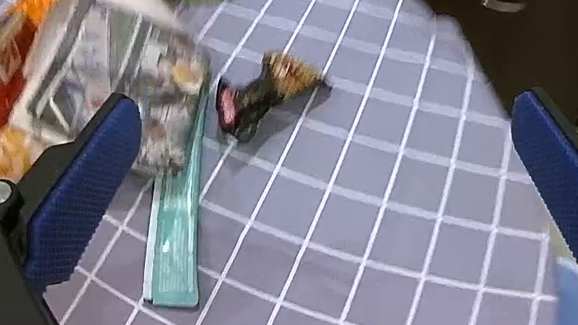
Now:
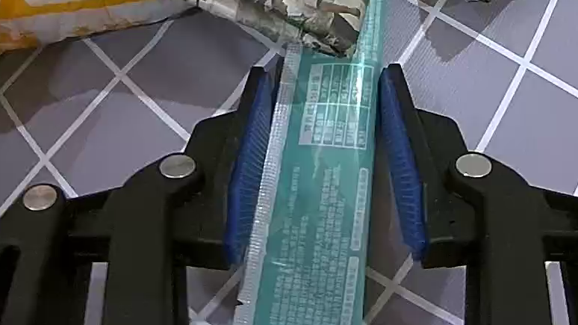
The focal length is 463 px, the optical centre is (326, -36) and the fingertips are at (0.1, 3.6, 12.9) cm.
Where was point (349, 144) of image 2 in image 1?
[187, 215]
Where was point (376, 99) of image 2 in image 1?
[197, 197]
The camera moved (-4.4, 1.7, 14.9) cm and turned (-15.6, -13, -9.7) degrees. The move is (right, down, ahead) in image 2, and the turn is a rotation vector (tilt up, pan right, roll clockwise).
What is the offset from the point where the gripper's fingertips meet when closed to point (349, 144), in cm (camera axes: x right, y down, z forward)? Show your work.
In image 1: (187, 215)
Lens distortion: too large to triangulate
Estimated depth ≈ 11.0 cm
Right of the camera ≈ 0.6 cm
Down from the camera ≈ 4.5 cm
Offset = (right, down, depth) - fingertips = (0.6, 4.5, 11.0) - (0.1, 3.6, 12.9) = (0.5, 0.9, -1.9) cm
Between the fingers? yes
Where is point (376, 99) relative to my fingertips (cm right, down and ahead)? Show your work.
In image 1: (197, 197)
Lens distortion: too large to triangulate
Estimated depth ≈ 11.9 cm
Right of the camera = (x - centre x) · depth / focal length = (376 - 326) · 11.9 / 463 = 1.3 cm
Down from the camera = (y - centre y) · depth / focal length = (99 - (-36)) · 11.9 / 463 = 3.5 cm
Offset = (right, down, depth) - fingertips = (1.3, 3.5, 11.9) - (0.1, 3.6, 12.9) = (1.2, -0.1, -1.0) cm
Between the fingers? yes
